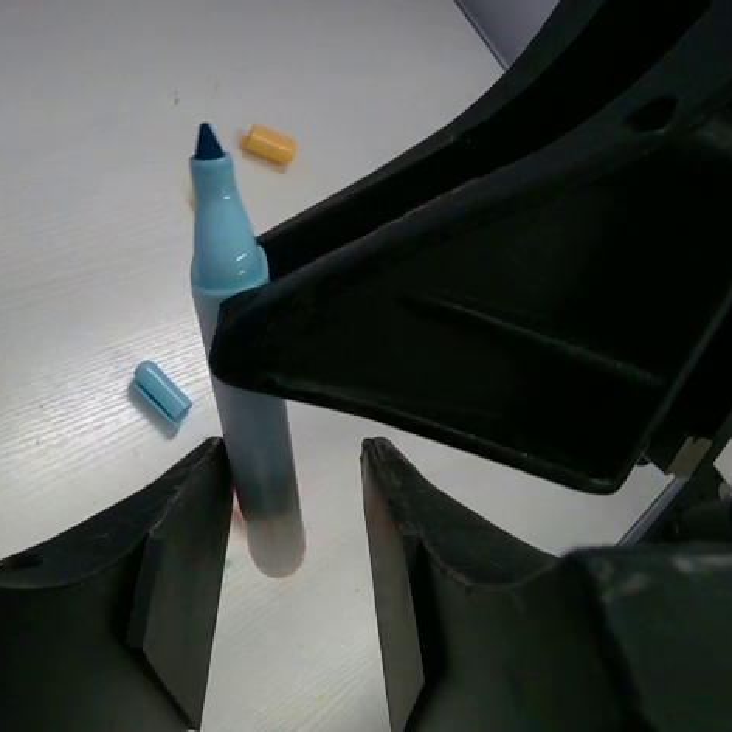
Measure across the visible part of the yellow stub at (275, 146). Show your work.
True size ≈ 4.1 cm
Endpoints: (247, 135), (294, 154)
Size in pixels = √((294 - 247)² + (154 - 135)²) = 51 px
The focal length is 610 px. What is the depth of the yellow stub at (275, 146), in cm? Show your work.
Distance = focal length × true size / size in pixels = 610 × 4.1 / 51 = 49.0 cm
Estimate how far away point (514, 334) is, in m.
0.11
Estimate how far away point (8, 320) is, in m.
0.36
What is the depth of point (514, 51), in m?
0.80
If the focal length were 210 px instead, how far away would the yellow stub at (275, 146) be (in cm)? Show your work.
Distance = focal length × true size / size in pixels = 210 × 4.1 / 51 = 16.9 cm
